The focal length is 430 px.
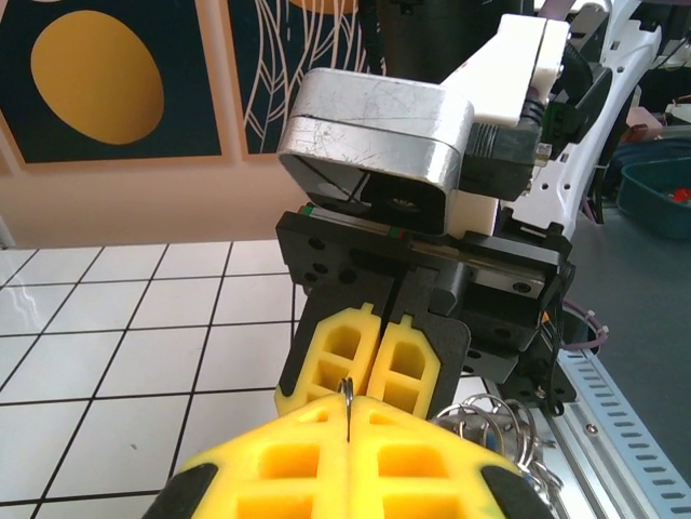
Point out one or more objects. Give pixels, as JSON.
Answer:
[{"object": "ring", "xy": [348, 402]}]

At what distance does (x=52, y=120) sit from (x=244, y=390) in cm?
52.2

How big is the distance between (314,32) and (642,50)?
0.404m

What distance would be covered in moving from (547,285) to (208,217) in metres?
0.665

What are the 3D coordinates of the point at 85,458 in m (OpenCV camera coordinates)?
(-0.229, 0.175, 0.375)

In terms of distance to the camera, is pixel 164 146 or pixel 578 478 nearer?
pixel 578 478

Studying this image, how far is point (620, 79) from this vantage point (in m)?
0.357

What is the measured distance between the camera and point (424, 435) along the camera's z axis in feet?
0.239

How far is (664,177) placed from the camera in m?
0.752

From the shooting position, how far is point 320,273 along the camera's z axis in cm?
16.6

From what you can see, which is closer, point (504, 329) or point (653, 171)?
point (504, 329)

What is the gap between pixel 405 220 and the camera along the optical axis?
128mm

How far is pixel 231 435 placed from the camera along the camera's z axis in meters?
0.394

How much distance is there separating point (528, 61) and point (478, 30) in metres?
0.063

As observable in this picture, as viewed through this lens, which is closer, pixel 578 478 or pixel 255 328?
pixel 578 478

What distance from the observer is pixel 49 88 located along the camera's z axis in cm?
61.0

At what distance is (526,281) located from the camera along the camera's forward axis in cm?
14.4

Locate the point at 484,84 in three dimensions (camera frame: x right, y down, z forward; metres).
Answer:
(0.032, -0.040, 0.097)
